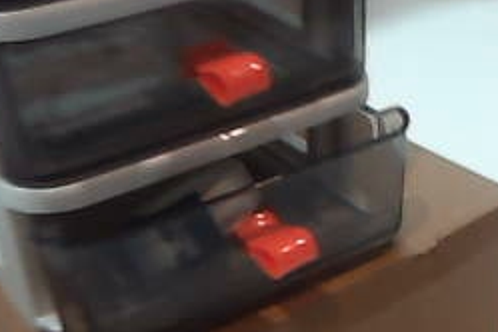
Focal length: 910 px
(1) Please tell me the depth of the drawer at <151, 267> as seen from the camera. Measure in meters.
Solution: 0.272 m.
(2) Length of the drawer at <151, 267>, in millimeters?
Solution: 122 mm.
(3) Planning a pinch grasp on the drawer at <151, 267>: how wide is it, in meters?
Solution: 0.047 m.
